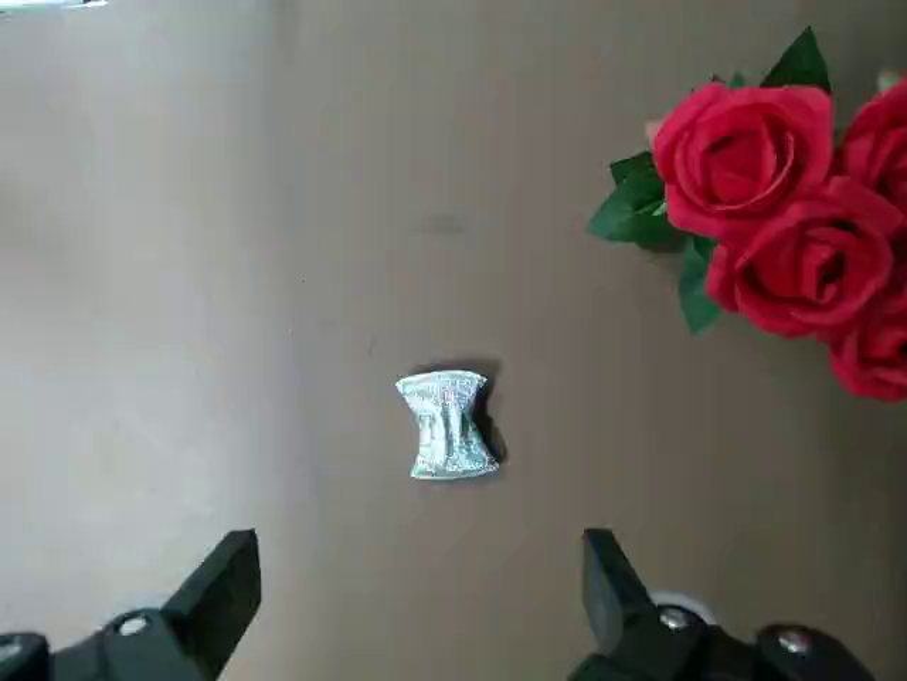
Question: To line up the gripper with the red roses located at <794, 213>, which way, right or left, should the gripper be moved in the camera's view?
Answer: right

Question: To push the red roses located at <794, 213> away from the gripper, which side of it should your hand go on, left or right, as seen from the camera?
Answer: left

